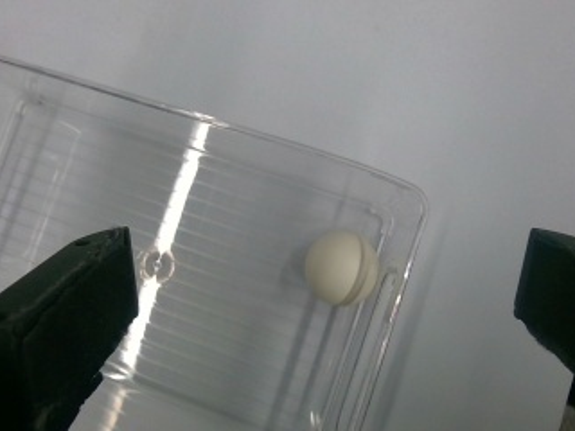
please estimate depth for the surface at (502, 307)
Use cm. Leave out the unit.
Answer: 23.4
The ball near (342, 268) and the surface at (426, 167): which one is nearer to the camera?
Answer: ball near (342, 268)
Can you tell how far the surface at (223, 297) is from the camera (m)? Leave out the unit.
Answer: 0.245
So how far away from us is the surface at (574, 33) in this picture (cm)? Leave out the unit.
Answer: 23.9
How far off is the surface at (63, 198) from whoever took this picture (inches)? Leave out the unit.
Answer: 10.1
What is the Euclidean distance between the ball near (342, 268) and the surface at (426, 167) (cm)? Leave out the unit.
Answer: 9.3
